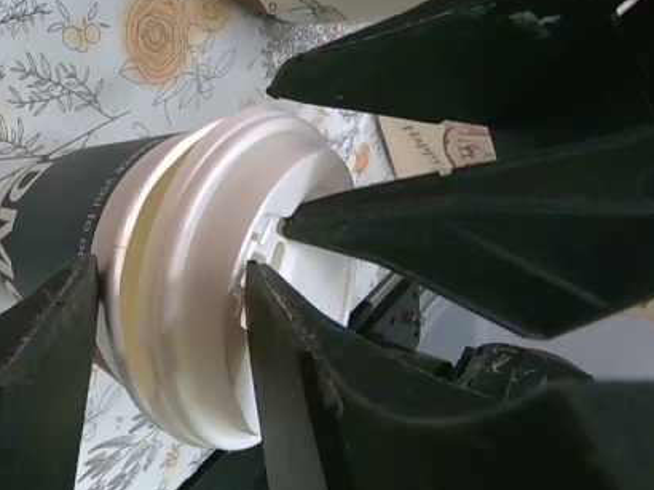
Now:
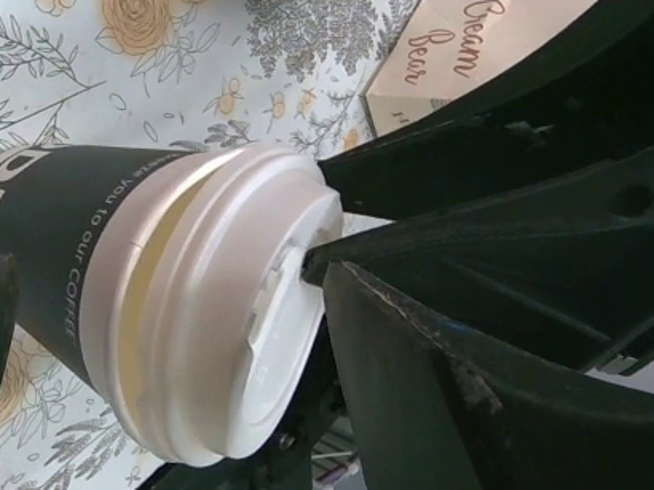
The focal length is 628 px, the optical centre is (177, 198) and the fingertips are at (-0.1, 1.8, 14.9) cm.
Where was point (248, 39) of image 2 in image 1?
[262, 62]
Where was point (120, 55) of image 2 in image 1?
[142, 85]
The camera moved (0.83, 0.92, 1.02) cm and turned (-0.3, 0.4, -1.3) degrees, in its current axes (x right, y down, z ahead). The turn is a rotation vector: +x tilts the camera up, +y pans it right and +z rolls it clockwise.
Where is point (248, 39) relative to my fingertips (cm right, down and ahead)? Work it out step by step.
Same point in image 1: (262, 62)
Lens distortion: small
Without the rotation = (262, 62) rotated by (0.3, -0.4, 1.3) degrees = (261, 61)
Disparity in y = 61 - 39 = 22 px
Pixels from centre = 61 - 198 = -137 px
Depth = (focal length * move down - pixels from centre * move ahead) / disparity = (628 * 0.92 - (-137) * 1.02) / 22 = (577.76 - (-139.74)) / 22 = 717.5 / 22 = 32.6 cm
Right of the camera = (x - centre x) * depth / focal length = (248 - 177) * 32.6 / 628 = 3.7 cm
Down from the camera = (y - centre y) * depth / focal length = (39 - 198) * 32.6 / 628 = -8.3 cm
Offset = (right, down, depth) - fingertips = (3.7, -8.3, 32.6) - (-0.1, 1.8, 14.9) = (3.8, -10.1, 17.7) cm
If I closed now, would that point be between the fingertips? no
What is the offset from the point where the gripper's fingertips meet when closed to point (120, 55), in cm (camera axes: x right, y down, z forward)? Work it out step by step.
Same point in image 1: (142, 85)
Lens distortion: small
Without the rotation = (142, 85) rotated by (0.3, -0.4, 1.3) degrees = (140, 81)
Disparity in y = 81 - 55 = 26 px
Pixels from centre = 81 - 198 = -117 px
Depth = (focal length * move down - pixels from centre * move ahead) / disparity = (628 * 0.92 - (-117) * 1.02) / 26 = (577.76 - (-119.34)) / 26 = 697.1 / 26 = 26.8 cm
Right of the camera = (x - centre x) * depth / focal length = (120 - 177) * 26.8 / 628 = -2.4 cm
Down from the camera = (y - centre y) * depth / focal length = (55 - 198) * 26.8 / 628 = -6.1 cm
Offset = (right, down, depth) - fingertips = (-2.4, -6.1, 26.8) - (-0.1, 1.8, 14.9) = (-2.3, -7.9, 11.9) cm
If I closed now, would that point be between the fingertips? no
